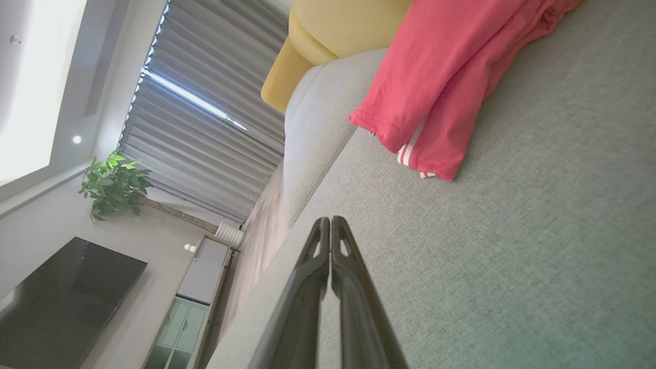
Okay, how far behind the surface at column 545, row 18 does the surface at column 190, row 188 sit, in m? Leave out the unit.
3.63
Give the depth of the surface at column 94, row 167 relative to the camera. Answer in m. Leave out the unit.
2.78
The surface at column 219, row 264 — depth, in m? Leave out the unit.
2.79
